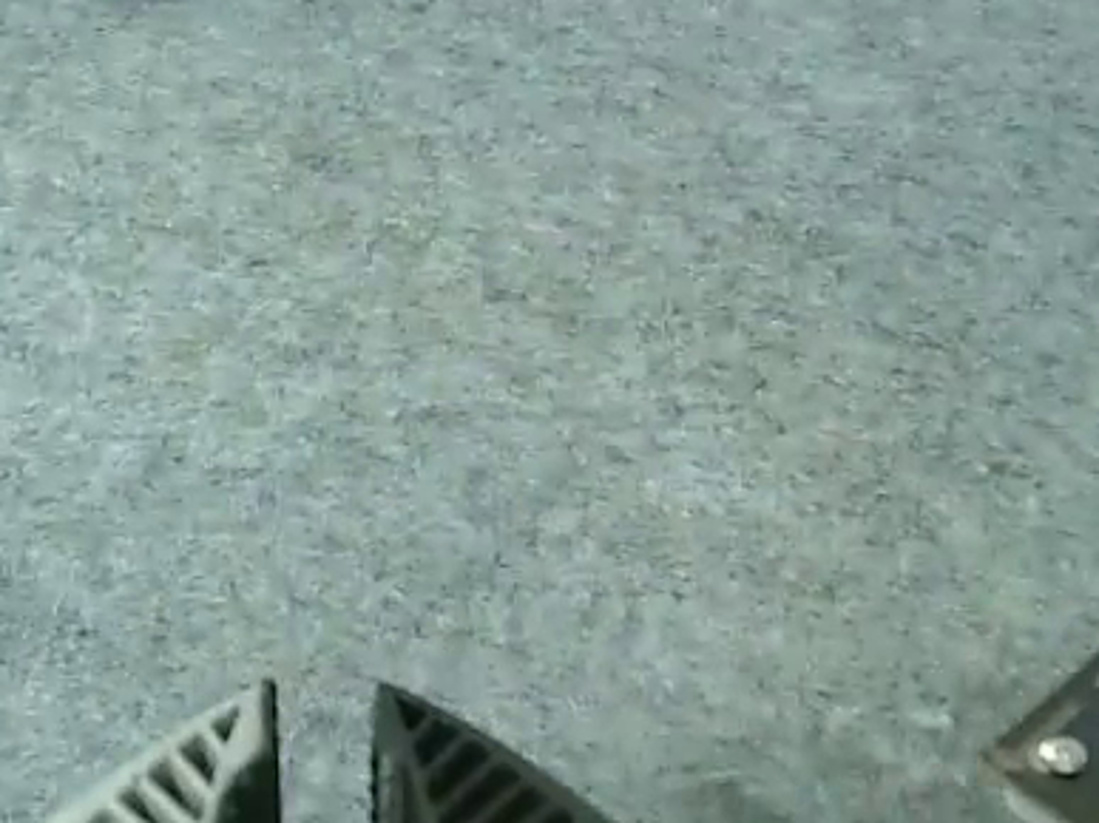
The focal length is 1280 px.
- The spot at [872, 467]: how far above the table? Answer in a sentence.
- It's 0.000 m up.
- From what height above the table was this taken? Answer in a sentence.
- The camera is at 0.234 m.
